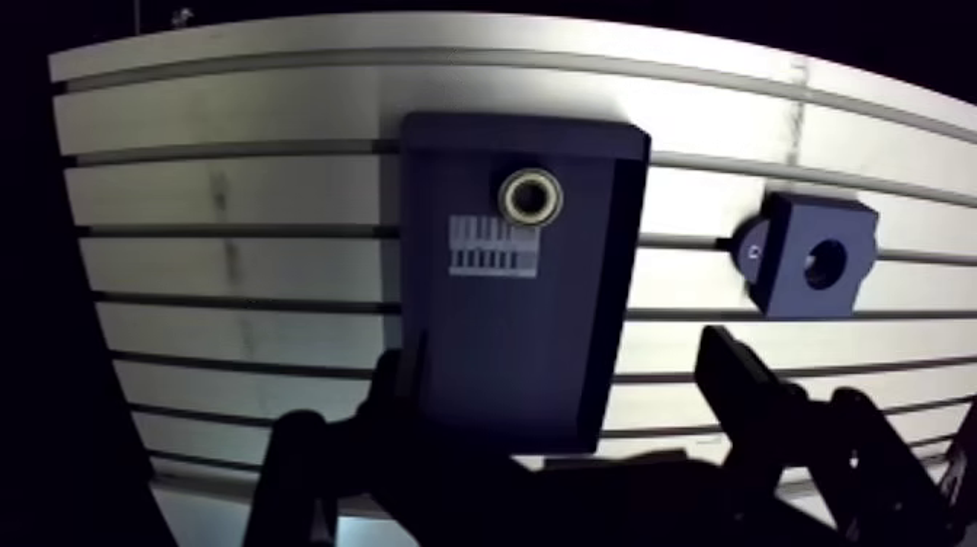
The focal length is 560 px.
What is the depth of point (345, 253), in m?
0.32
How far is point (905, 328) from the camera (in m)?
0.35
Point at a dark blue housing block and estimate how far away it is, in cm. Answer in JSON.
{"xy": [814, 262], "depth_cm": 32.1}
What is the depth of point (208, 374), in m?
0.36
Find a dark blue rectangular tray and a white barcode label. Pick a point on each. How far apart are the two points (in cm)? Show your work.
Dark blue rectangular tray: pixel (509, 349), depth ≈ 34.3 cm
White barcode label: pixel (495, 245), depth ≈ 31.3 cm
Gap across the image ≈ 6.4 cm
Depth gap = 34.3 - 31.3 = 3.0 cm
Total distance = √(gap across the image² + depth gap²) = √(6.4² + 3.0²) = 7.1 cm
